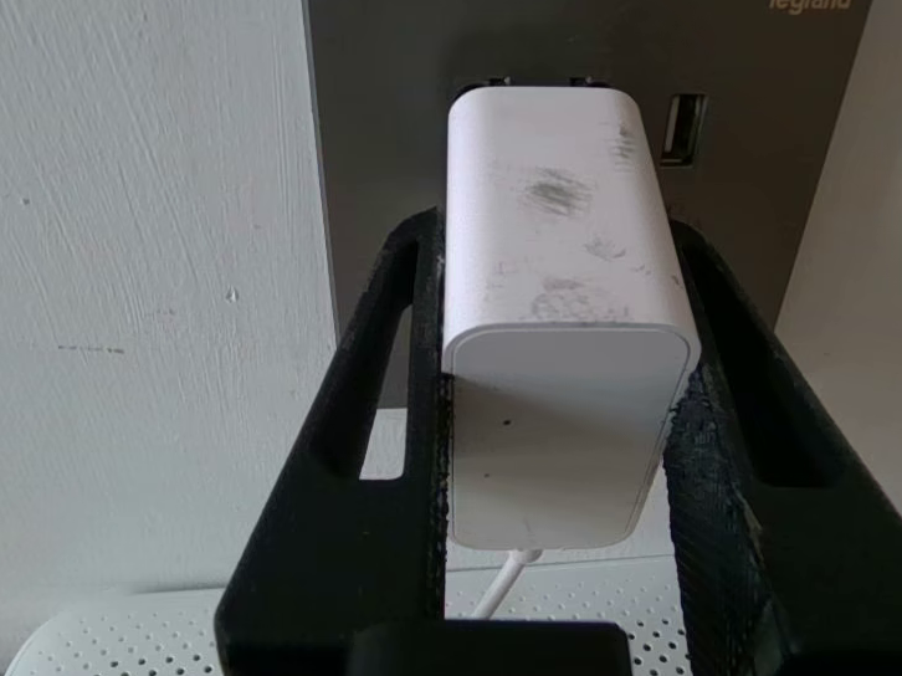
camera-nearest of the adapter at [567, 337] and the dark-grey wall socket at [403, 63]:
adapter
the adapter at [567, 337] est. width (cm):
3.0
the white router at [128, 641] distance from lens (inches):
7.7
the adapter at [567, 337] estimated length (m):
0.072
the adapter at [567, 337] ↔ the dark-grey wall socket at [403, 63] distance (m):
0.055
